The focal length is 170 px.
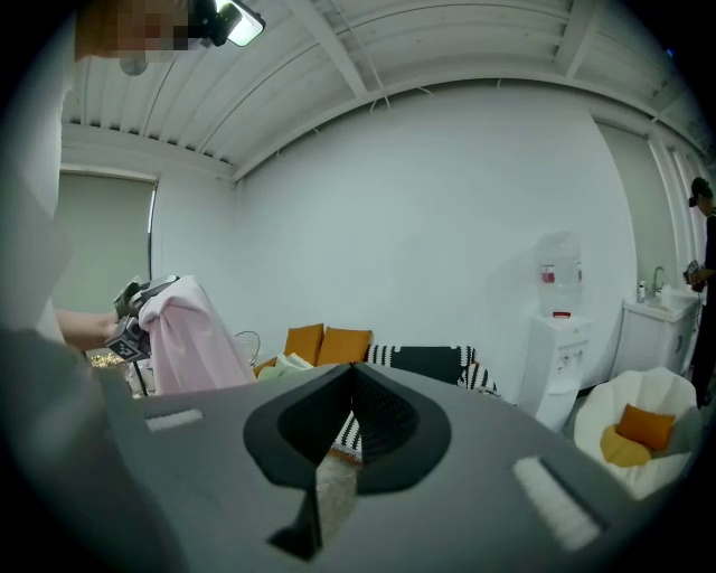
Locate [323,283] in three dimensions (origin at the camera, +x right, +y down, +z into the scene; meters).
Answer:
(-0.288, 0.003, 1.569)

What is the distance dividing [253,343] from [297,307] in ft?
2.50

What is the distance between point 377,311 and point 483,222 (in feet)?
3.42

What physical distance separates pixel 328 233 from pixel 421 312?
1.05 metres

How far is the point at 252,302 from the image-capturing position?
6.911ft

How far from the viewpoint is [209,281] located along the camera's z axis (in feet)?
5.74

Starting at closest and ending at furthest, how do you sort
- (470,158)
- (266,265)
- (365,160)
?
(470,158), (365,160), (266,265)

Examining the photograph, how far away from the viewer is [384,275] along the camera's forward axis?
132.4 cm

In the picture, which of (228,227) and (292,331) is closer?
(292,331)

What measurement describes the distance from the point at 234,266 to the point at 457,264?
259.1 cm

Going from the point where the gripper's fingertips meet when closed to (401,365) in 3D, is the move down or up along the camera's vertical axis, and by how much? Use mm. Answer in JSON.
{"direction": "down", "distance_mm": 577}

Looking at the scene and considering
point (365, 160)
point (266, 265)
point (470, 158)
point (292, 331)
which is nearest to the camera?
point (470, 158)

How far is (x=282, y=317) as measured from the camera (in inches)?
72.52

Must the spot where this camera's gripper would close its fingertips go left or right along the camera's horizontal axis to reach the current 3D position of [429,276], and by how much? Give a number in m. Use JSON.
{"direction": "right", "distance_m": 0.551}

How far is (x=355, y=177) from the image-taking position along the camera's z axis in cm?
135.4

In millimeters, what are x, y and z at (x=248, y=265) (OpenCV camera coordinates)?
(-1445, -241, 2095)

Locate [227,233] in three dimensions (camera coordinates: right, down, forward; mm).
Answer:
(-1763, -697, 1984)

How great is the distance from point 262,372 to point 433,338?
54.82 inches

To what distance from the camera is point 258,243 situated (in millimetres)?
1969

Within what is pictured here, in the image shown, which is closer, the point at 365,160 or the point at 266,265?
the point at 365,160

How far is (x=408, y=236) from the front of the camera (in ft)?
3.99

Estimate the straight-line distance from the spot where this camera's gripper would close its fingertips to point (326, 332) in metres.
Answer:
1.45

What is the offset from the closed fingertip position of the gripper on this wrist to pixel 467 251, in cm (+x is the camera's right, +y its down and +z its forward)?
(79.0, -27.7, 93.6)

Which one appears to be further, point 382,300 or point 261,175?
point 261,175

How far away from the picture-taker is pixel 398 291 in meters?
1.28

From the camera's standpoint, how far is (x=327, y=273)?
154.8 cm

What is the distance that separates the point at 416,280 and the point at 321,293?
2.844 ft
